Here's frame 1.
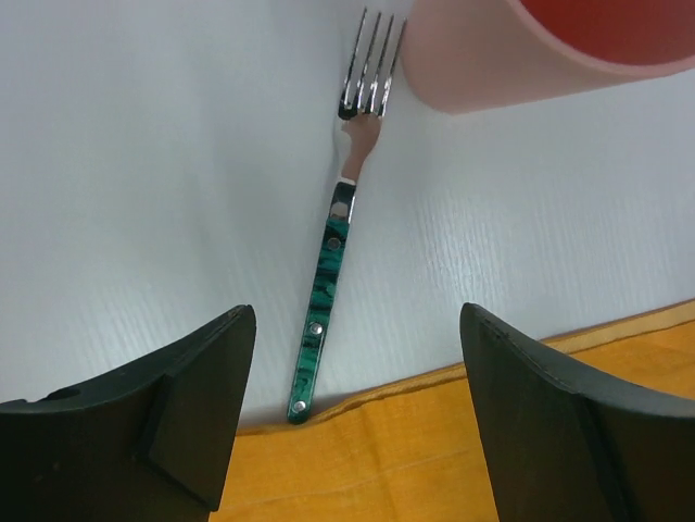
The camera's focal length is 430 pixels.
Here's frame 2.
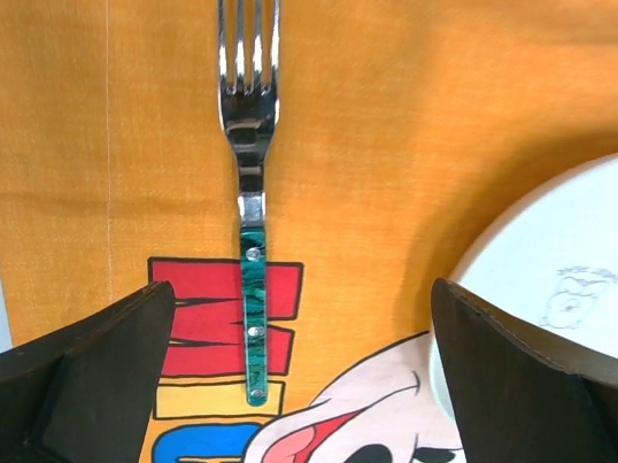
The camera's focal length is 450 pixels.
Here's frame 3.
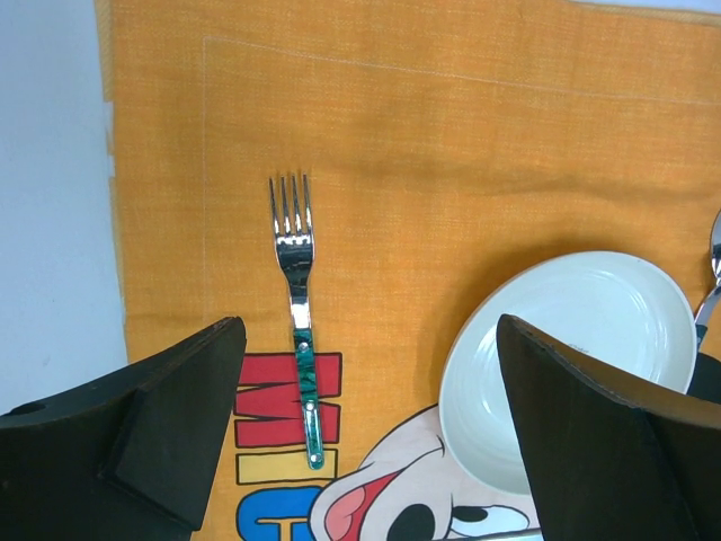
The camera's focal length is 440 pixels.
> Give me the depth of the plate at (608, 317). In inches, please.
Maybe 12.8 inches.
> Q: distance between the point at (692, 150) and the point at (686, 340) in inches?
approx 5.4 inches
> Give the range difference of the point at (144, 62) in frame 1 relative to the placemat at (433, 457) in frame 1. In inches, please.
Estimated -1.9 inches.
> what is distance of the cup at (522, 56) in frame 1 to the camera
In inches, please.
Roughly 4.4 inches.
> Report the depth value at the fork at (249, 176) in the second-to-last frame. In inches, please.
About 7.5 inches.
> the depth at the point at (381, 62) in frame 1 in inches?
About 8.4 inches from the camera.
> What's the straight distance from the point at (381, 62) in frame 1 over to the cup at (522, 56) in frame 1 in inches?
They're about 4.5 inches apart.
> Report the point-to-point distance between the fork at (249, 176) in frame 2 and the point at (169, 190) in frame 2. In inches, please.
Just about 1.4 inches.
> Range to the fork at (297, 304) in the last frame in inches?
11.3 inches or so.
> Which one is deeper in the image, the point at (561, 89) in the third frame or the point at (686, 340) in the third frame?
Probably the point at (686, 340) in the third frame.
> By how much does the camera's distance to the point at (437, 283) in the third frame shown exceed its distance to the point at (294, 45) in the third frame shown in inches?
2.2 inches.
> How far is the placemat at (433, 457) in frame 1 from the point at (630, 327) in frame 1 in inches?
Roughly 5.5 inches.
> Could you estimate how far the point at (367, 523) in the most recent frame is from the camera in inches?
Close to 13.9 inches.
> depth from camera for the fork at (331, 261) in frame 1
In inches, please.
Maybe 8.7 inches.
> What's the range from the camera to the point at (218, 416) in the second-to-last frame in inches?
I'd estimate 10.2 inches.
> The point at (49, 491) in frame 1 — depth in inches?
Approximately 2.2 inches.
